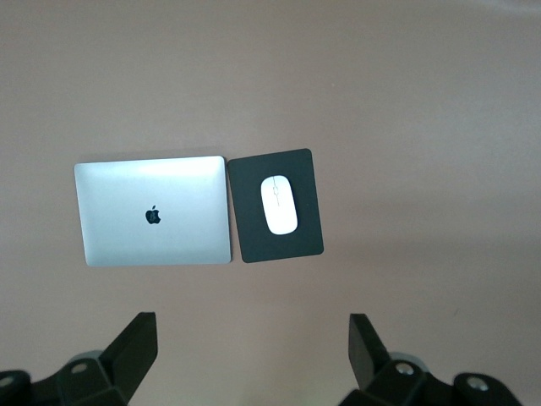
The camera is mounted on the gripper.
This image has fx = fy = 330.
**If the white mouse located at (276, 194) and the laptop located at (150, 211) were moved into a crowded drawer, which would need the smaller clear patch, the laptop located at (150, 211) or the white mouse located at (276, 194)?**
the white mouse

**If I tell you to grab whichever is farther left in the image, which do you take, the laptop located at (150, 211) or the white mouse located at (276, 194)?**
the laptop

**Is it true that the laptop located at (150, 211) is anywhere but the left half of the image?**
no

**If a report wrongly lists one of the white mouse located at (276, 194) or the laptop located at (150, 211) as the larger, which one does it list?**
the white mouse

